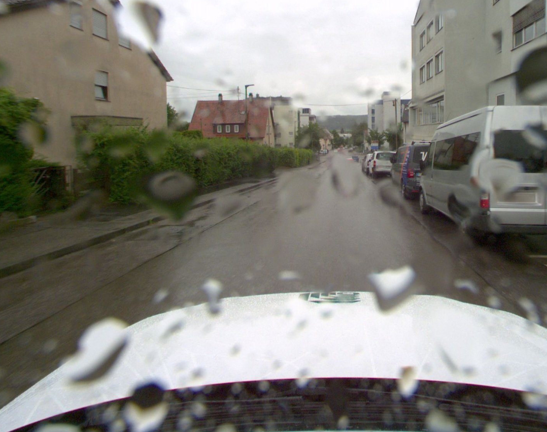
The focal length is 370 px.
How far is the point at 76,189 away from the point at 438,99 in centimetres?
2757

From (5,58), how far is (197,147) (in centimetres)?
676

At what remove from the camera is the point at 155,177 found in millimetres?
12905

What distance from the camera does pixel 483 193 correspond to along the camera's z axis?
5.06m

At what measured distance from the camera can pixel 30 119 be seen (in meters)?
7.91

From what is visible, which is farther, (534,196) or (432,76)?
(432,76)

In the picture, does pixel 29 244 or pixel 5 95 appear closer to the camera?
pixel 29 244

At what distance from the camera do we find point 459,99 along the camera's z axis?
24691 mm

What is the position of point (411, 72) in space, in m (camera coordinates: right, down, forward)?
(14.95, -15.18, 36.89)

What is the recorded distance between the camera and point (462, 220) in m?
6.23

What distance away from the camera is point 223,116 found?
2013 inches

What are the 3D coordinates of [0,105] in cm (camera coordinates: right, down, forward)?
(-509, -213, 762)

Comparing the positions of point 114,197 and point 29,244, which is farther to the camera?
point 114,197

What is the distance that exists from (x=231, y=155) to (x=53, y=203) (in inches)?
454

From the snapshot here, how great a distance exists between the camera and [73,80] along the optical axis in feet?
49.6

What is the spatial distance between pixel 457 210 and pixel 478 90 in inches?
881

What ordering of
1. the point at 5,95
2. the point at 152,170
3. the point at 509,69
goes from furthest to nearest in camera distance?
the point at 509,69
the point at 152,170
the point at 5,95

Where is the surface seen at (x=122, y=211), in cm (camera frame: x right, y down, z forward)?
(-432, -23, 1182)

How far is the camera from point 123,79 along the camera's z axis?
18.4 m

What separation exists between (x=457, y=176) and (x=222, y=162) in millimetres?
14956

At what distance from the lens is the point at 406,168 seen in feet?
39.6

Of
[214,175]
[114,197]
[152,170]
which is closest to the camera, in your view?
[114,197]

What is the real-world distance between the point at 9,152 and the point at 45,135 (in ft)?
2.78
